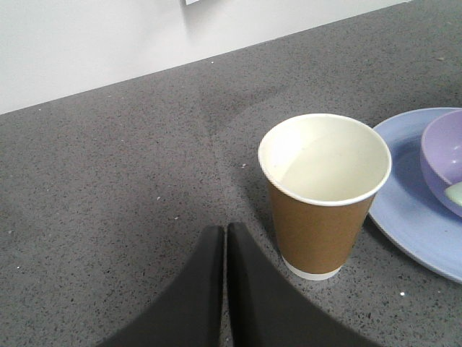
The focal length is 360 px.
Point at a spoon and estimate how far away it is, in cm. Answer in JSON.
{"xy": [450, 191], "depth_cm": 27.0}
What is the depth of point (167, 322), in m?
0.066
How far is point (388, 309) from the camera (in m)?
0.291
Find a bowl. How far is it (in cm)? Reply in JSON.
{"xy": [442, 136], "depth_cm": 36.7}
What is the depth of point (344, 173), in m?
0.287
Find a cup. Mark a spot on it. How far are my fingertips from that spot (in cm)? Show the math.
Where the fingertips would meet: at (223, 246), depth ~ 12.0 cm
Cup: at (326, 163), depth ~ 29.6 cm
Ahead = object depth - fingertip depth = 29.6 - 12.0 = 17.6 cm
Right of the fingertips ~ 8.6 cm
Down from the fingertips ~ -2.5 cm
Distance = sqrt(ahead**2 + right**2 + down**2) = sqrt(17.6**2 + 8.6**2 + (-2.5)**2) = 19.7 cm
